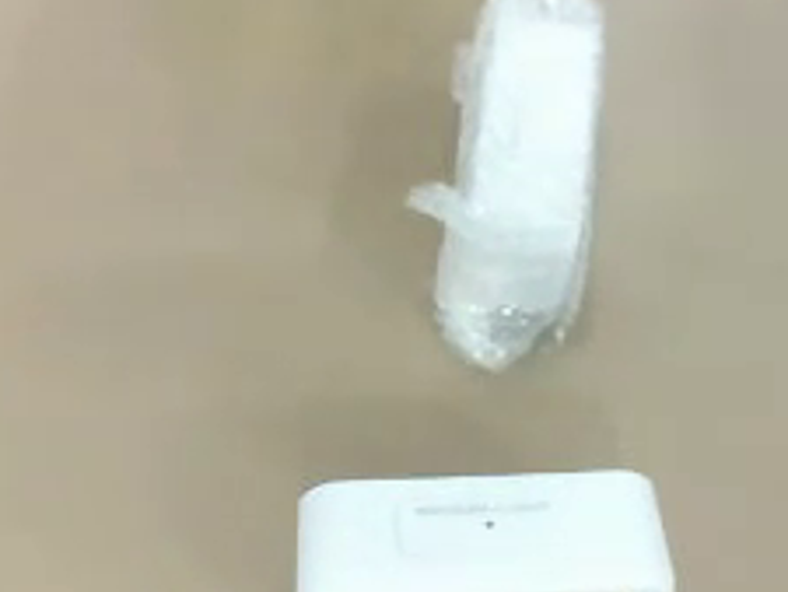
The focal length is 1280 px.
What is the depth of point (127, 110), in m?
0.636
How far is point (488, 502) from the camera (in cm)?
45.4
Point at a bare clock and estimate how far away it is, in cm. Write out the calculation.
Position in the image: (488, 572)
Edges: (298, 577), (669, 562)
Apparent size = √((669 - 298)² + (577 - 562)²) = 371 px
True size ≈ 13.1 cm
Distance from the camera = focal length · true size / apparent size = 1280 · 13.1 / 371 = 45.2 cm
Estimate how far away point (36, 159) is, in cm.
61.4
